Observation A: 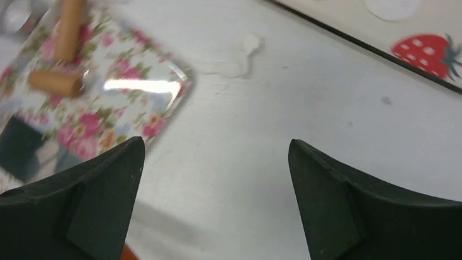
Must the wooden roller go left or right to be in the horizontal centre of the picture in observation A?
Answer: right
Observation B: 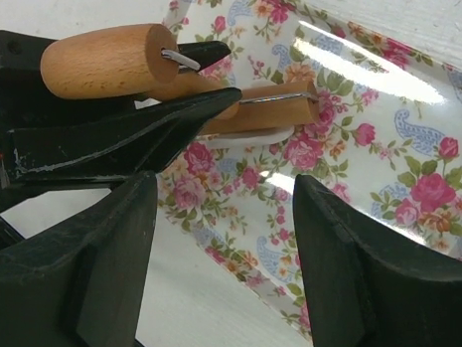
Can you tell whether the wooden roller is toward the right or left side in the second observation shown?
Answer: left
